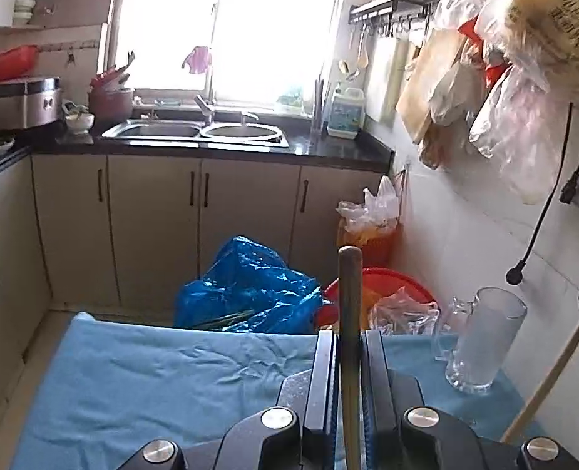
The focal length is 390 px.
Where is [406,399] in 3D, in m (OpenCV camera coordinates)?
(0.028, 0.041, 0.086)

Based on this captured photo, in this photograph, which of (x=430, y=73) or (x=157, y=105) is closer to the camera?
(x=430, y=73)

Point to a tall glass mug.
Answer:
(485, 339)

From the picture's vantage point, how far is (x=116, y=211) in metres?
1.405

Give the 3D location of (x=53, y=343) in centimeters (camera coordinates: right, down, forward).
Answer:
(-102.9, 44.6, 137.9)

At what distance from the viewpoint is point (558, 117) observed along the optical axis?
553 millimetres

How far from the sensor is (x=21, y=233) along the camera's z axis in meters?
1.251

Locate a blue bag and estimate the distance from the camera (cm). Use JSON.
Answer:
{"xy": [247, 289], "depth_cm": 91.5}

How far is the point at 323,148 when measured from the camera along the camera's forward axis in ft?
5.075

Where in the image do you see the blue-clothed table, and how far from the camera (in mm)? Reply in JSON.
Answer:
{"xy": [134, 389], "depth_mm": 457}

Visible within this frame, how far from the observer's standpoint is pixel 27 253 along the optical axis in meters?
1.305

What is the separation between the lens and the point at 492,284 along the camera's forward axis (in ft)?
2.584

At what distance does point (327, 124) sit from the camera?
1785mm

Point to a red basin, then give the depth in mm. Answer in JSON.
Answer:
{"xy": [385, 283], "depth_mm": 1011}

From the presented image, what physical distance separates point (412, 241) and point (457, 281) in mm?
300

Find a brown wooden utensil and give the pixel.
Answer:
(352, 301)

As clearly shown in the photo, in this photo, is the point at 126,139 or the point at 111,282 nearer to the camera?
the point at 126,139

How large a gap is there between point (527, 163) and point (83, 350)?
81.7 centimetres

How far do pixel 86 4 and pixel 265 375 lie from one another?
1.934 meters

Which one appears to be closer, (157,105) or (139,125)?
(139,125)

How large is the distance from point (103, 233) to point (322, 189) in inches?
35.35

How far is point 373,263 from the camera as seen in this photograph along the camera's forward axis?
52.64 inches
